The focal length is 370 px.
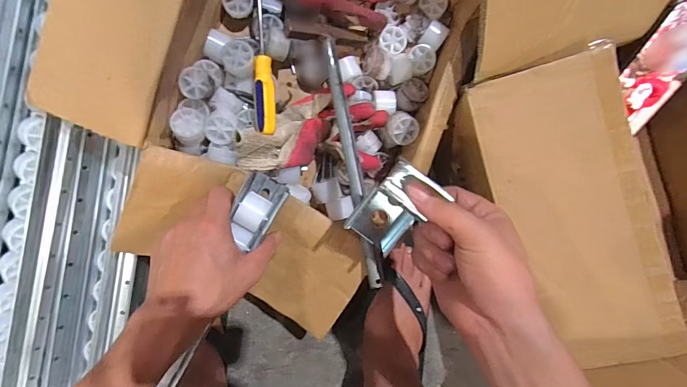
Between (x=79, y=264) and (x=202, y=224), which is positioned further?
(x=79, y=264)

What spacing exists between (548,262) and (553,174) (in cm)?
9.1

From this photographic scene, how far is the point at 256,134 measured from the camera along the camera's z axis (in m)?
0.41

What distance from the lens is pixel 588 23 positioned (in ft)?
1.24

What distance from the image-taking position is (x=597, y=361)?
0.37m

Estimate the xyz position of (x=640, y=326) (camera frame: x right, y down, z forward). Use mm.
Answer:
(293, 131, 363)

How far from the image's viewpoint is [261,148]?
1.352ft

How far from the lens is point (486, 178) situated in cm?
38.2

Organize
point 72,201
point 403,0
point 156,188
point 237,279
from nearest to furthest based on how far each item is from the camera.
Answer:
point 237,279 → point 156,188 → point 72,201 → point 403,0

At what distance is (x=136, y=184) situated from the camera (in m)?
0.35

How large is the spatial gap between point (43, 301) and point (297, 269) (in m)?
0.28

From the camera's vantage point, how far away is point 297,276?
1.361 ft

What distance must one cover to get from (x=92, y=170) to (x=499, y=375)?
44.4cm

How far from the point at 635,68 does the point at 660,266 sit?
0.23m

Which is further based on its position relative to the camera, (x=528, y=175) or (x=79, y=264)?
(x=79, y=264)

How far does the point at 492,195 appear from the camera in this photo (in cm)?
38.1

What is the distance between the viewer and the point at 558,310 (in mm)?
378

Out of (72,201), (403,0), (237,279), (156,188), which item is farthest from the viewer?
(403,0)

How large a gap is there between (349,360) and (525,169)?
1.149ft

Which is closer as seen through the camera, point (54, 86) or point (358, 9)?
point (54, 86)

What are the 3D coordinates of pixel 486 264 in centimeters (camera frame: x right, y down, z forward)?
(9.7, 4.8, 24.9)

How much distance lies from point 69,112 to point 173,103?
96 millimetres

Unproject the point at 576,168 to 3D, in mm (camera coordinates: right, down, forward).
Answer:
(234, -25, 371)
